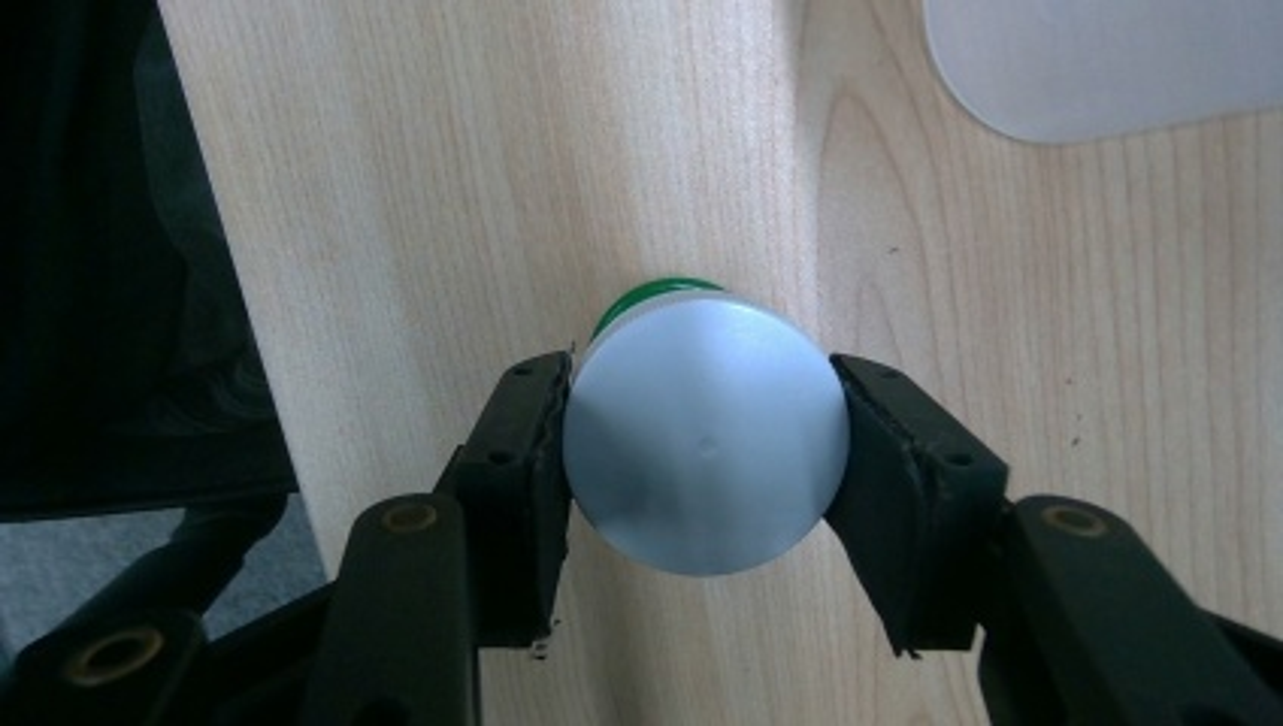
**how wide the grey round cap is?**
3.7cm

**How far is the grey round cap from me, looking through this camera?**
8.4cm

